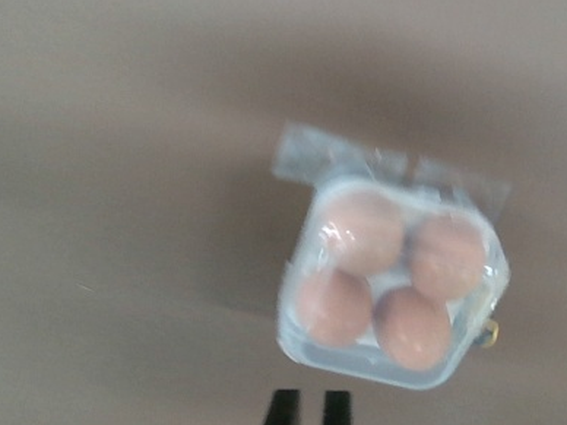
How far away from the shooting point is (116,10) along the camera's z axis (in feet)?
0.917

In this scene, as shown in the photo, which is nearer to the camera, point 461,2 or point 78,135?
point 461,2

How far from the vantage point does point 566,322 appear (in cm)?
35.7

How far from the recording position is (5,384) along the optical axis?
0.385m

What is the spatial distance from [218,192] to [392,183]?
0.318ft

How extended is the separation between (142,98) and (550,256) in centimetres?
25.4

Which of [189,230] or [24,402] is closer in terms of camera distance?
[189,230]

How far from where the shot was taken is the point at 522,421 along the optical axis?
0.397 m

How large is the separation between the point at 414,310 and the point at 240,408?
0.164 meters

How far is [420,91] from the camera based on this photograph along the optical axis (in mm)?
292

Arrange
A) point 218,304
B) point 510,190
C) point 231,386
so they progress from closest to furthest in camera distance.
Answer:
point 510,190, point 218,304, point 231,386

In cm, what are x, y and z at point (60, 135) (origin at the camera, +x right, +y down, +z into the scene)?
(-11.5, -4.0, 30.8)

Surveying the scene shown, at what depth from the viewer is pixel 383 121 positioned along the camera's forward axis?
11.81 inches

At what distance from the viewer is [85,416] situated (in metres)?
0.397

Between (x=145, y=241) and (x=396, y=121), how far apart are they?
158 millimetres

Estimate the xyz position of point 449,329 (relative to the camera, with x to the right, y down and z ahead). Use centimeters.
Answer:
(8.9, 6.3, 29.6)

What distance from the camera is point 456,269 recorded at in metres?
0.281

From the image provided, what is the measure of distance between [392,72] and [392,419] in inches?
9.71

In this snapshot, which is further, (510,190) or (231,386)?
(231,386)

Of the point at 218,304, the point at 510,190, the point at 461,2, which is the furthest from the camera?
the point at 218,304

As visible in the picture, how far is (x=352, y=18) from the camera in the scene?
0.277m

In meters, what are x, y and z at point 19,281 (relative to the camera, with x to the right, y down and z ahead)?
(-0.153, 0.040, 0.349)
